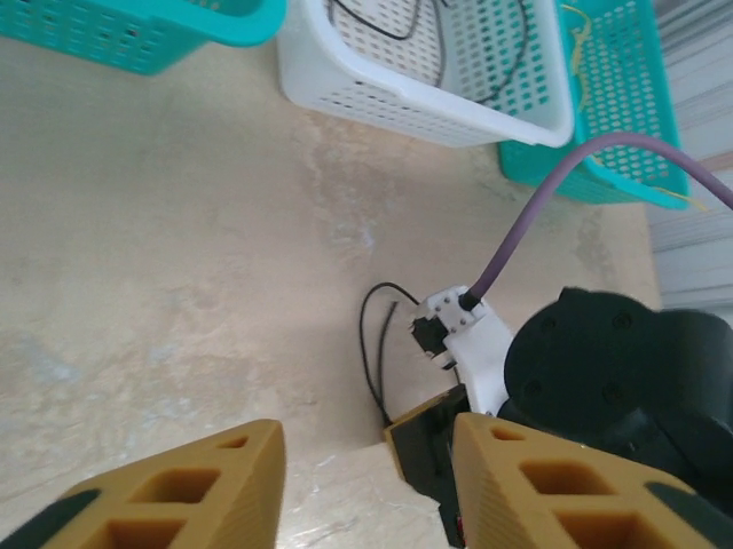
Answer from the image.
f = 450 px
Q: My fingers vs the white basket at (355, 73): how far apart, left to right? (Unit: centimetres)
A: 0.6 cm to the left.
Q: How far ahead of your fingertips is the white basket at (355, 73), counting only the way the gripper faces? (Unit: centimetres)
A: Approximately 19.5 cm.
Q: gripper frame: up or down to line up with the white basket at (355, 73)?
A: Up.
